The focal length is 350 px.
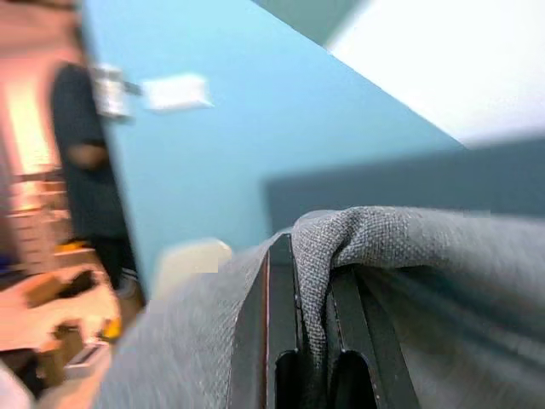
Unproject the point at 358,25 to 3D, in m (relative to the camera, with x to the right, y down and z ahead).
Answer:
(0.221, -0.455, 0.890)

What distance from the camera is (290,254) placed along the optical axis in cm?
8.9

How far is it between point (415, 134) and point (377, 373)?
0.909m

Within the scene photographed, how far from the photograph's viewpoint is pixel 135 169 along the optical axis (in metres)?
0.913

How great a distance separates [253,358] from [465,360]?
0.065 meters

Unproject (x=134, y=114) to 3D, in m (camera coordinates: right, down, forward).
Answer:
(-0.369, -0.231, 0.922)

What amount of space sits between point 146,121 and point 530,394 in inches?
37.65

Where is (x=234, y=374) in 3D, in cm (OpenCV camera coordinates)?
(-0.7, 3.3, 6.4)

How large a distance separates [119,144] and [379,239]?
0.966 metres

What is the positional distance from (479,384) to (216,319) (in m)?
0.076

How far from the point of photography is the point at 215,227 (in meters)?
0.903

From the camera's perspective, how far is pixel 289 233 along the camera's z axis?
0.323 ft

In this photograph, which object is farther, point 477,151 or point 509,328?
point 477,151

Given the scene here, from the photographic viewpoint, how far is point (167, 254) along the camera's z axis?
91.0 cm

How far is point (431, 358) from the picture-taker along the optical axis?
0.094 meters

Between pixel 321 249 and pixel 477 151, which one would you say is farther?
pixel 477 151

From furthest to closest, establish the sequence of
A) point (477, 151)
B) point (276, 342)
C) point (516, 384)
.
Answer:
1. point (477, 151)
2. point (516, 384)
3. point (276, 342)

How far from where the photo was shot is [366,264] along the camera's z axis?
87 mm

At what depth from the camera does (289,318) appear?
0.071 m

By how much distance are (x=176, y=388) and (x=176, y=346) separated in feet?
0.045

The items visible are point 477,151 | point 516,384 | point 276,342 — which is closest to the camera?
point 276,342

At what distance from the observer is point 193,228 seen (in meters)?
0.905

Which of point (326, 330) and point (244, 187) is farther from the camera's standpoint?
point (244, 187)
